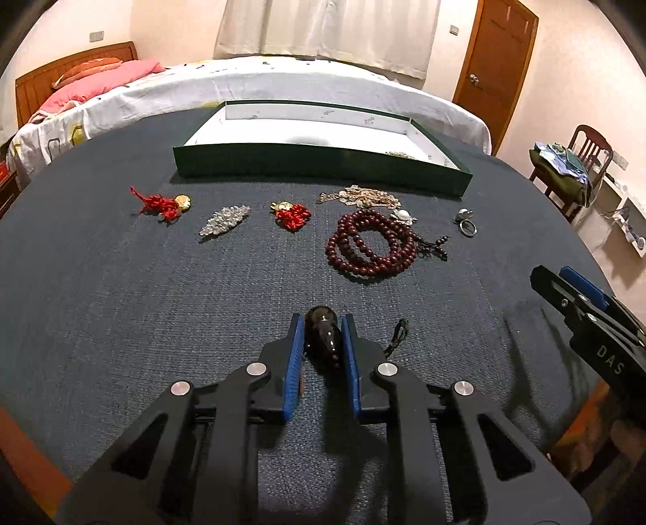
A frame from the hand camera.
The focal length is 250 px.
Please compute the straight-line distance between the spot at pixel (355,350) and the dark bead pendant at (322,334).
Around 2.9 cm.
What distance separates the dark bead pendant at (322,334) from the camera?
Around 11.4 cm.
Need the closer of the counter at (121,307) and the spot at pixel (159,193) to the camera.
The counter at (121,307).
